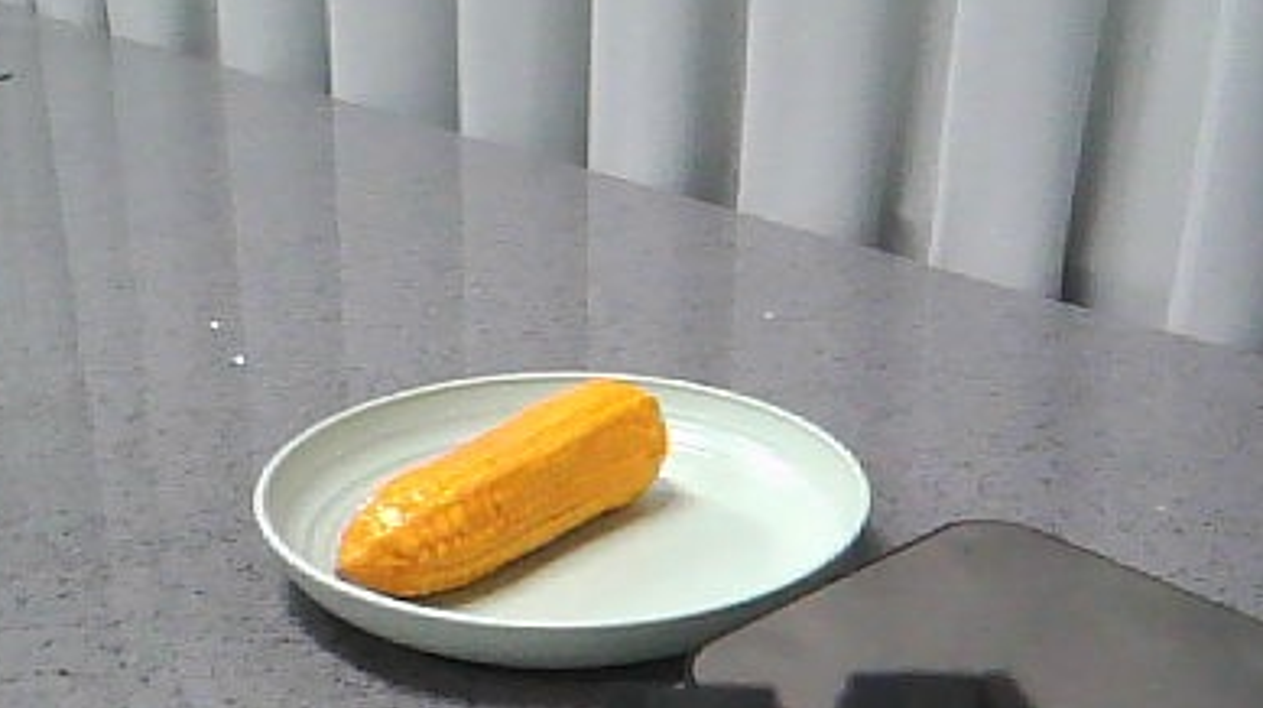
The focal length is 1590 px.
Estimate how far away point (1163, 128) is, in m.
0.830
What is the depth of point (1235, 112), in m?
0.774
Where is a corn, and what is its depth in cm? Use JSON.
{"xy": [452, 518], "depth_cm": 48.9}
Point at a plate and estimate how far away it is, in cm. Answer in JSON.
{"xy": [758, 501], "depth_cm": 57.0}
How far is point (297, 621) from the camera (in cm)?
49.2
